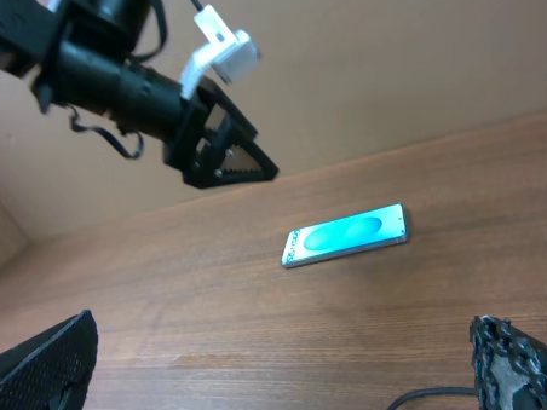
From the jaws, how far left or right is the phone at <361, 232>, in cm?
right by 8.1
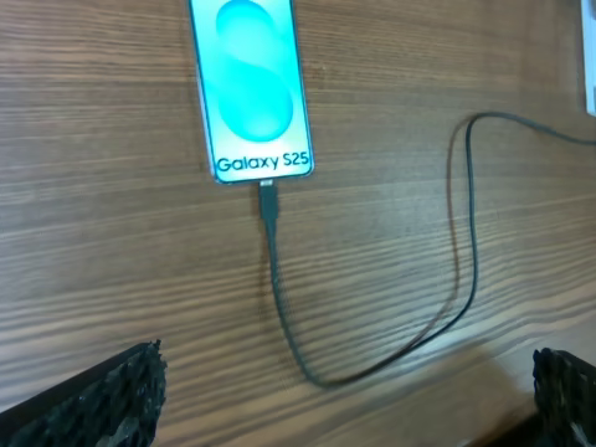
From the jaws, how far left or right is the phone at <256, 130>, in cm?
left by 6.8
